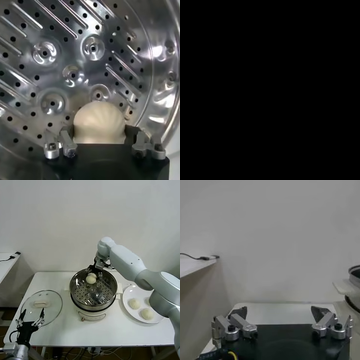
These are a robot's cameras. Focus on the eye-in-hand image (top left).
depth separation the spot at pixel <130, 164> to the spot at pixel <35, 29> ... 8.4 cm
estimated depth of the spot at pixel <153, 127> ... 24.5 cm
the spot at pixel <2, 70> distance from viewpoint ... 21.7 cm
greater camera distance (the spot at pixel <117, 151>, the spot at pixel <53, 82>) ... The spot at pixel <53, 82>
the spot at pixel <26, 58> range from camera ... 22.3 cm
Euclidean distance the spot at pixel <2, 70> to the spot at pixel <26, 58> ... 3.5 cm
